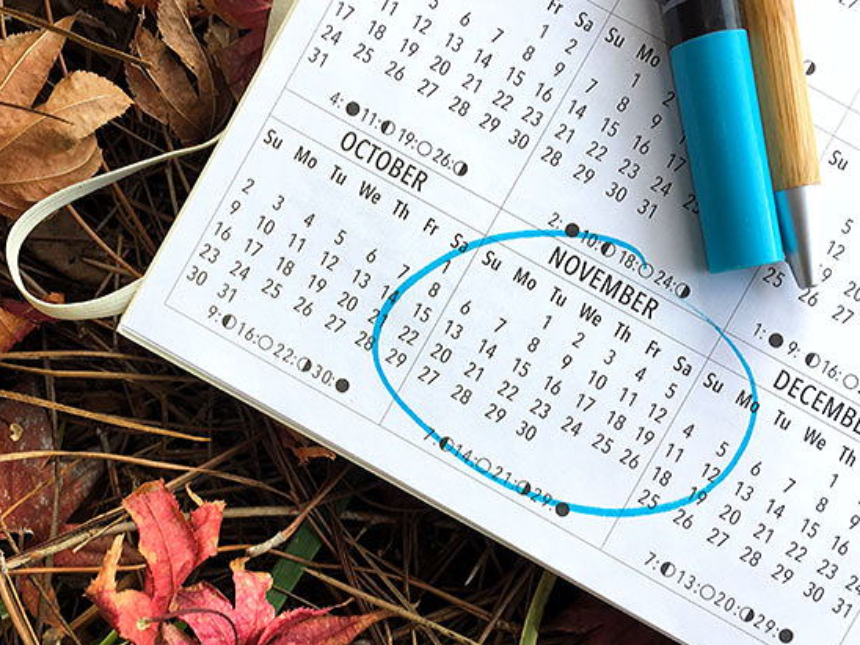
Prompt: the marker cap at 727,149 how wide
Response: ~0.014 m

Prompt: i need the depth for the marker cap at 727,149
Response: ~0.293 m

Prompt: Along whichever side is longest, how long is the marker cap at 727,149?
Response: ~0.043 m

